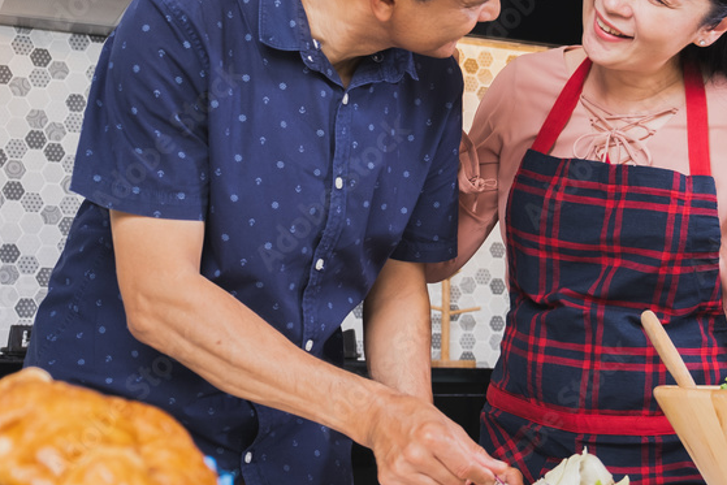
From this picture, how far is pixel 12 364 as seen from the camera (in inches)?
95.2

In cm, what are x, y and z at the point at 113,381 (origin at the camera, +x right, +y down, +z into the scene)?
(-28, 16, 130)

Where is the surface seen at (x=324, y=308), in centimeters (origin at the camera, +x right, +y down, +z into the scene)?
(-4, 8, 133)

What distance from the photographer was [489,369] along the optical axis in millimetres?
2657

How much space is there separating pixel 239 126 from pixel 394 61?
8.6 inches

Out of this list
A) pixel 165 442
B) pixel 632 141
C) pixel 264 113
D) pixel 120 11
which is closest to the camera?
pixel 165 442

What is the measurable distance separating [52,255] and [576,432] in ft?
5.83

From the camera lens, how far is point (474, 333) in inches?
126

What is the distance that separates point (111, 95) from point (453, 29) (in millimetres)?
376

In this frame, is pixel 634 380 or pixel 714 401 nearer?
pixel 714 401

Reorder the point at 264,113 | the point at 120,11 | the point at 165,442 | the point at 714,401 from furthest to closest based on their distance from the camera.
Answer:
1. the point at 120,11
2. the point at 264,113
3. the point at 714,401
4. the point at 165,442

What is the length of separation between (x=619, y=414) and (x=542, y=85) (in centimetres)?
49

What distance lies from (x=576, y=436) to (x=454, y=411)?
1130 mm

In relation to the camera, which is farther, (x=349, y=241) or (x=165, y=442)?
(x=349, y=241)

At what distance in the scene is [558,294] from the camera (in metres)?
1.48

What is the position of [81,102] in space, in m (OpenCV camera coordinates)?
(-0.71, -0.36, 2.89)

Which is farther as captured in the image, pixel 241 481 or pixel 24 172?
pixel 24 172

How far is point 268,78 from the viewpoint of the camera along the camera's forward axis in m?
1.27

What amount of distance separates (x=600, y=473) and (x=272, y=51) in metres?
0.59

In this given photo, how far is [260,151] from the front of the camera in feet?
4.12

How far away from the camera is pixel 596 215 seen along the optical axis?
147 centimetres

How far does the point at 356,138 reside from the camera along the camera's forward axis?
1303 millimetres

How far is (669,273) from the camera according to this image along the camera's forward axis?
1447mm
